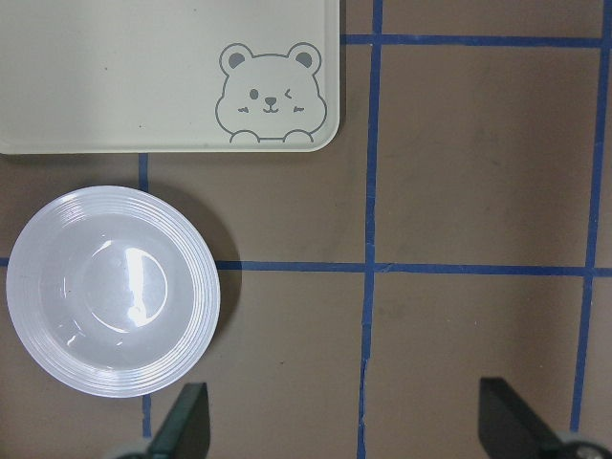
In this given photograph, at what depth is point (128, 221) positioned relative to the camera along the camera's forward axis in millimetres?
461

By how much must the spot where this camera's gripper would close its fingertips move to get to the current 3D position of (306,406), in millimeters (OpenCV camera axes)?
(-17, 145, 341)

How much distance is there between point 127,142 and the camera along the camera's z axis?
18.51 inches

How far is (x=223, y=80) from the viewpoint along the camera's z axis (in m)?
0.461

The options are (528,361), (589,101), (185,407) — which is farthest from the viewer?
(528,361)

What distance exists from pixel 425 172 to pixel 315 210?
124 millimetres

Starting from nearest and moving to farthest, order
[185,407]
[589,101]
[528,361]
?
[185,407] < [589,101] < [528,361]

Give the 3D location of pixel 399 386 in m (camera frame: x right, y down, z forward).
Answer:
(0.098, 0.180, 0.497)

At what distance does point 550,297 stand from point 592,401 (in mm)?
132

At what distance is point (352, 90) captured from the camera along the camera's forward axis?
462mm

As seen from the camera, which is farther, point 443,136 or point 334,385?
point 334,385

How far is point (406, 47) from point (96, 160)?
0.350m

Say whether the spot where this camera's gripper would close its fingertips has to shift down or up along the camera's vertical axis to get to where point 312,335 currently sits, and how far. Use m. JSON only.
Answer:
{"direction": "down", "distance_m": 0.061}

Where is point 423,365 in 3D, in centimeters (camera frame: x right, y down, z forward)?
(12.4, 15.6, 49.4)

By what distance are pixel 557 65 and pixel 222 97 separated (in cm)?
35.0

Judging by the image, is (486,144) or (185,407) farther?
(486,144)

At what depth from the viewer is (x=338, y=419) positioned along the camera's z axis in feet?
1.647

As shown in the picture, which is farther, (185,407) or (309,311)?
(309,311)

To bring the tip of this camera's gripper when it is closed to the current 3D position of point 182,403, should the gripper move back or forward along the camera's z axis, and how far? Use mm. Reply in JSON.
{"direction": "back", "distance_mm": 30}

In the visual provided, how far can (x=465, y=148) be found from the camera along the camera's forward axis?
1.535 feet

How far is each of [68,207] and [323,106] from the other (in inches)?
11.11

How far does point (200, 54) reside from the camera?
0.459 metres

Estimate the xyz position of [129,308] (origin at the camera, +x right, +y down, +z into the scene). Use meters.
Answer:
(-0.200, 0.090, 0.486)

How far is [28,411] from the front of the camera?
0.506 m

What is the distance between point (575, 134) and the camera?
465 mm

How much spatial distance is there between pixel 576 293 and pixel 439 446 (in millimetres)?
230

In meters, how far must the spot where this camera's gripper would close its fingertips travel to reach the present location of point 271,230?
0.330
